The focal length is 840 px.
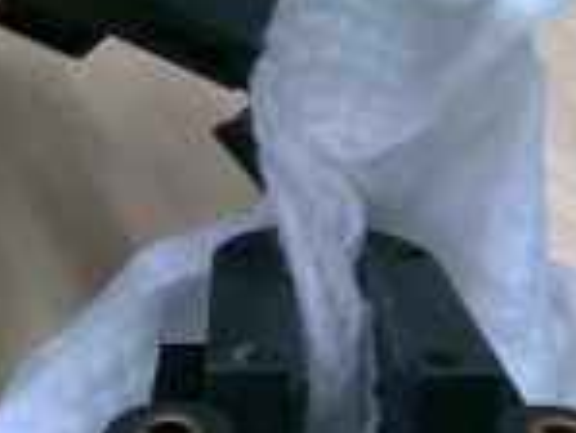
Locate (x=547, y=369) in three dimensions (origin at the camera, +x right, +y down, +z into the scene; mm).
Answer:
(31, 18, 102)

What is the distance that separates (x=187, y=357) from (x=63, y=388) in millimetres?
17

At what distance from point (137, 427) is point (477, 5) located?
0.220 feet

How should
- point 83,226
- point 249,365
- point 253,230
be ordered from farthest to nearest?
point 83,226 > point 253,230 > point 249,365

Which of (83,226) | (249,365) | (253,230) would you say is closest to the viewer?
(249,365)

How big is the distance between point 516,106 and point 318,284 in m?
0.036

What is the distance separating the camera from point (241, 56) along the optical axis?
0.340 ft

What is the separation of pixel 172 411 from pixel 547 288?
0.059m

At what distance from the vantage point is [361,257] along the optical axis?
9.9cm

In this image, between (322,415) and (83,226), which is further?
(83,226)

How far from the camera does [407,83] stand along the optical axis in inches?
4.06

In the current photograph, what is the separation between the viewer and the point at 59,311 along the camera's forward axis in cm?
16.8

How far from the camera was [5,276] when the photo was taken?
0.569 ft

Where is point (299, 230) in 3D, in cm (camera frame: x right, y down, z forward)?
(0.1, 0.2, 9.4)

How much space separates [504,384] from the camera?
0.072 m

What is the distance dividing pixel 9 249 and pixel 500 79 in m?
0.115

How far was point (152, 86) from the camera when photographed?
209mm

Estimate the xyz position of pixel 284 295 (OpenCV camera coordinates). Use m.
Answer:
(-0.001, 0.008, 0.085)

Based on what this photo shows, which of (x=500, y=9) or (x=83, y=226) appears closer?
(x=500, y=9)

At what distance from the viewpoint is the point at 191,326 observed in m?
0.093

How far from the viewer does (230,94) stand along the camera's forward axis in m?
0.207

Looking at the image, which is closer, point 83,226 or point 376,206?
point 376,206
